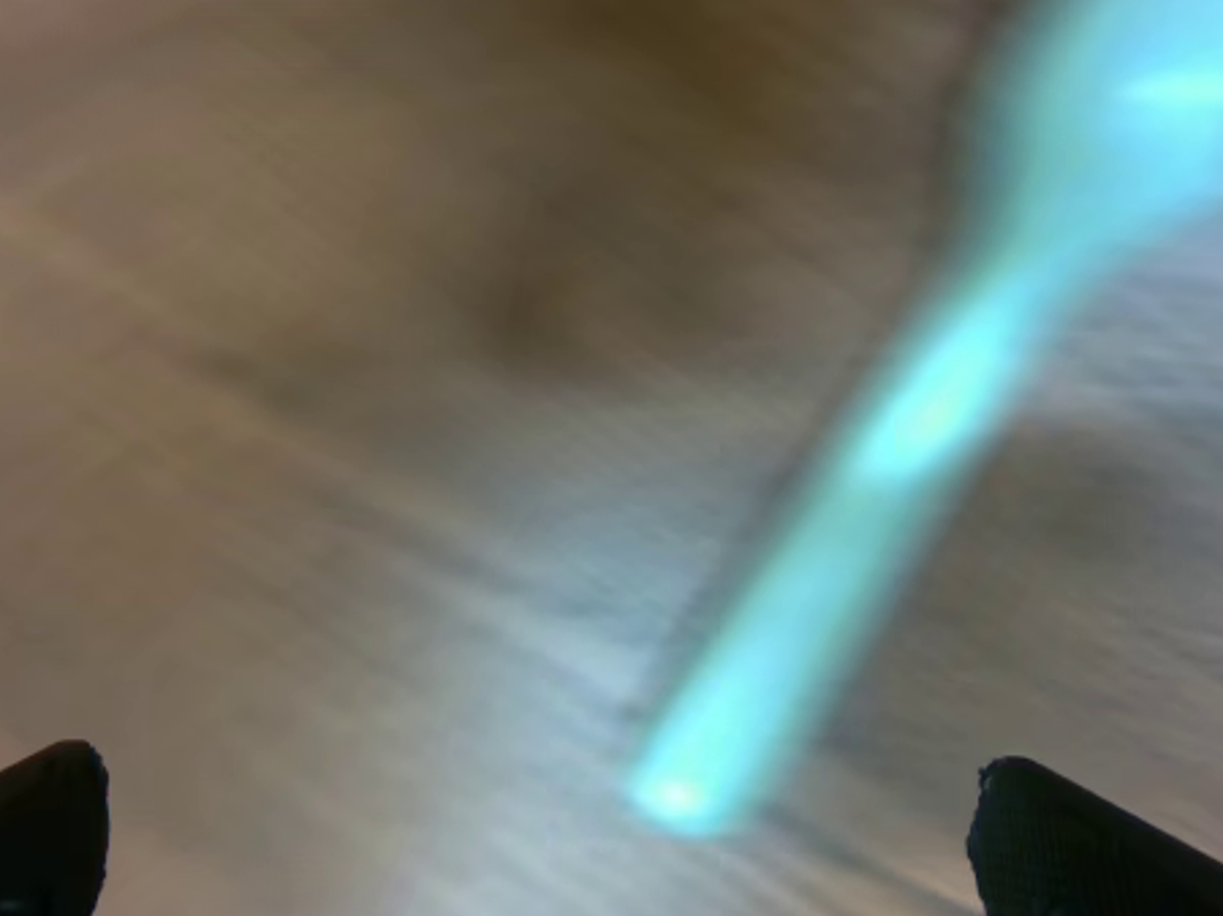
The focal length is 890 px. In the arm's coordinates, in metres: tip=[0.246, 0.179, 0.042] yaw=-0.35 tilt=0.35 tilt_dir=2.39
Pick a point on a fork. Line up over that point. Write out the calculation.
Fork: at (900, 447)
Going straight down, the gripper lands at: (647, 592)
Gap right in the picture ~ 0.035 m
Gap up in the picture ~ 0.028 m
Picture right, in the arm's axes = (cos(yaw), sin(yaw)) = (cos(-0.35), sin(-0.35)) = (0.939, -0.343)
Picture up, in the arm's axes = (-sin(yaw), cos(yaw)) = (0.343, 0.939)
Move = gap right * picture right + gap up * picture up = 0.035 * (0.939, -0.343) + 0.028 * (0.343, 0.939) = (0.042, 0.014) m
New position = tip + move = (0.246, 0.179) + (0.042, 0.014) = (0.288, 0.193) m
Length of the move = sqrt(0.042**2 + 0.014**2) = 0.044 m
Lined up before the move (within 0.02 m)? 0.044 >= 0.02, so no
